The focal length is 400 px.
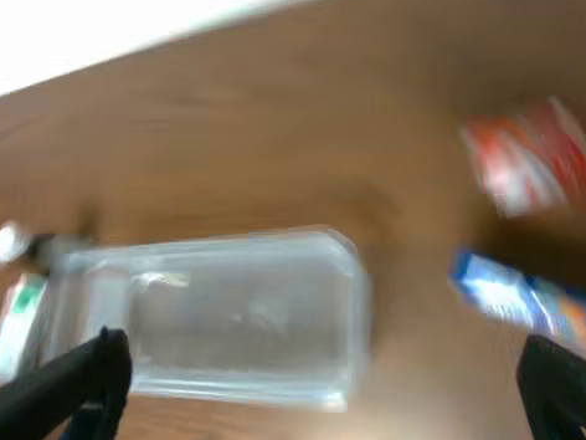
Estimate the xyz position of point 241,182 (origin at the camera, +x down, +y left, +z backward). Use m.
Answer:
(-0.045, 0.060, -0.488)

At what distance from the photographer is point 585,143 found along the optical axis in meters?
0.343

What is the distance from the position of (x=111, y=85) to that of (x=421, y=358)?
57.3 cm

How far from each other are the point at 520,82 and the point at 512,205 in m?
0.126

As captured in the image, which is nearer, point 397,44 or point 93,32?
point 397,44

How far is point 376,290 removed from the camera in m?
0.393

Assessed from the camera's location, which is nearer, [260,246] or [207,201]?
[260,246]

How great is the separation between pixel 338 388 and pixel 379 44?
0.374 metres

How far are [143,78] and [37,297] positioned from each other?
0.328 meters

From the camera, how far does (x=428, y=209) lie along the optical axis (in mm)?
389

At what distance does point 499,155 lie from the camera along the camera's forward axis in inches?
13.37

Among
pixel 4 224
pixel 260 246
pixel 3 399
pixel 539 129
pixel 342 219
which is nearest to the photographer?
pixel 3 399

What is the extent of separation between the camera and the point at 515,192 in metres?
0.329

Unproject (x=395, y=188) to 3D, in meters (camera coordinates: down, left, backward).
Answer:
(-0.032, -0.106, -0.408)

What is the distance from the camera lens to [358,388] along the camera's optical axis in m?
0.379

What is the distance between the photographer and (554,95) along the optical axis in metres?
0.363

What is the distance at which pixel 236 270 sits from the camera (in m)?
0.461

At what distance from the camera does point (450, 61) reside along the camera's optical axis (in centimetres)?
41.3

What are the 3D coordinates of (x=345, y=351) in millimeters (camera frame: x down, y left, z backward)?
(128, -52, -392)

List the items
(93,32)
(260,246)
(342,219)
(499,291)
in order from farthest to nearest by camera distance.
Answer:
(93,32), (260,246), (342,219), (499,291)

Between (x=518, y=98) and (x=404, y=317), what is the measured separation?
0.241m

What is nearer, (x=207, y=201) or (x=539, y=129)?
(x=539, y=129)

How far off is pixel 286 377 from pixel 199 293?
0.460 feet
